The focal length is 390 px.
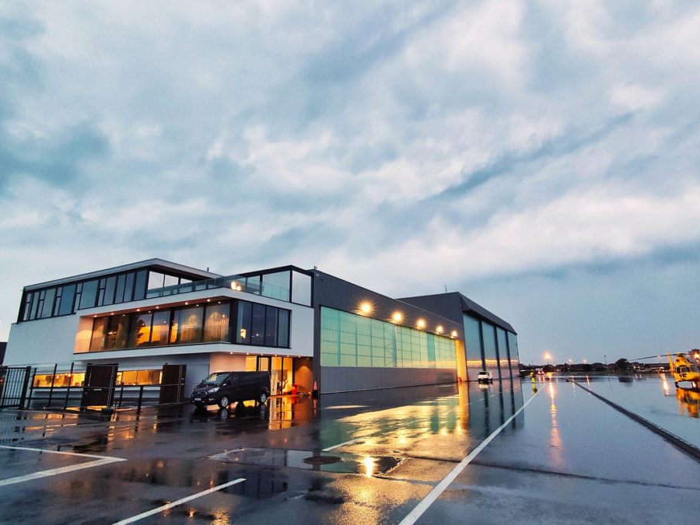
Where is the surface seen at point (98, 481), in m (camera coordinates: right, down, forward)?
(-4.32, 3.79, 6.85)

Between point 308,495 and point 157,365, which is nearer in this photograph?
point 308,495

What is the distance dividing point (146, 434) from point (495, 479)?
10.9 meters

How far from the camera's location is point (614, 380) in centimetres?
4872

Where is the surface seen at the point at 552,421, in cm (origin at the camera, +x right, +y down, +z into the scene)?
(702, 552, 1326)

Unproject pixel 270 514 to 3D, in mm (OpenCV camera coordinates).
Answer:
(-1010, 3221, 4997)

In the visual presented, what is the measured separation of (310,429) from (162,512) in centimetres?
786

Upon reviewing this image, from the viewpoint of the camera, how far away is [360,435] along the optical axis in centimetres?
1125

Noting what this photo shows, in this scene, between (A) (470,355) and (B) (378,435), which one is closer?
(B) (378,435)

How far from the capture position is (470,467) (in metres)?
7.15

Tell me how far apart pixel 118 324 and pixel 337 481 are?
33.7 meters

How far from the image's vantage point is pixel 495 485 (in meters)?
6.00

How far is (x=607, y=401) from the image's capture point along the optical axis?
65.3ft

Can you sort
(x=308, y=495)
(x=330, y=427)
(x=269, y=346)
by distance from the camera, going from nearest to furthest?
(x=308, y=495), (x=330, y=427), (x=269, y=346)

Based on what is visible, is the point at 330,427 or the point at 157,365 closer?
the point at 330,427

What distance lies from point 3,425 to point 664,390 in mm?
38895

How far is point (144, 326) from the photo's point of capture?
32.1m

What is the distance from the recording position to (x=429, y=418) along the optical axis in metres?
14.8

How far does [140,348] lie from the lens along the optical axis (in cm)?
3093

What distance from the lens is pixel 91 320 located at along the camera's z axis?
1421 inches

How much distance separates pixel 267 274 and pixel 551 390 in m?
25.8

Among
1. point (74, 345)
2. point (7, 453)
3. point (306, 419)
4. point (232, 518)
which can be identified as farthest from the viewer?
point (74, 345)

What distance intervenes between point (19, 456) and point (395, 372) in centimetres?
3819
